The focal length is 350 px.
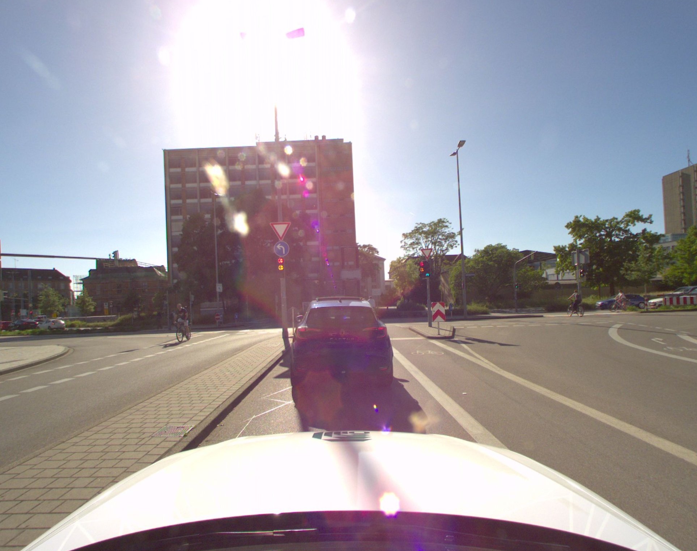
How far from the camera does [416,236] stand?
72.6 meters

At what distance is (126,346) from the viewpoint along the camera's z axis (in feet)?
50.1

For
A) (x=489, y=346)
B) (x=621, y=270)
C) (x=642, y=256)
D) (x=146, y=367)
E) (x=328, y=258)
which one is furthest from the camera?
(x=328, y=258)

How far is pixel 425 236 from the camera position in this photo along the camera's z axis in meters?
67.6

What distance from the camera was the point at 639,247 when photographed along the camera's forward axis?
43.7 m

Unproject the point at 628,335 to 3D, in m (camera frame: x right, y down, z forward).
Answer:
(9.60, 2.08, 12.33)

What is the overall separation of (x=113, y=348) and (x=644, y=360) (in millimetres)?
18345

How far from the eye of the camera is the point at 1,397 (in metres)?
6.20

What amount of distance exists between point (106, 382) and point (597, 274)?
5189cm

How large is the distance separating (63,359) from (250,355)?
8.02 metres

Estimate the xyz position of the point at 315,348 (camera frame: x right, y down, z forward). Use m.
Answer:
(-0.57, 1.19, 5.70)

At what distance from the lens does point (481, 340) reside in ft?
40.3

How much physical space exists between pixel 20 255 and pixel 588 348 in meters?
28.1

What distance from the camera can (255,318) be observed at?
50.3 meters

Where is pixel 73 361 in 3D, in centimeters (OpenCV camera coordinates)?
(-907, 278, 1106)

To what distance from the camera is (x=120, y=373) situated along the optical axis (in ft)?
26.2

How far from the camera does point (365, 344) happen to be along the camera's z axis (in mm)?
5765

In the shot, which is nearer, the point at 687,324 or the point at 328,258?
the point at 687,324

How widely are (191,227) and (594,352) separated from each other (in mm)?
51281

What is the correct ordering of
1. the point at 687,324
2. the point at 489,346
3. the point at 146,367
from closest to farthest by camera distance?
the point at 146,367
the point at 489,346
the point at 687,324

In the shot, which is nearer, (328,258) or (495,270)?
(495,270)

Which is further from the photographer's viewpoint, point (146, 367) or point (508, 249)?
point (508, 249)

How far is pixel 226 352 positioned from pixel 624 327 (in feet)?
49.8
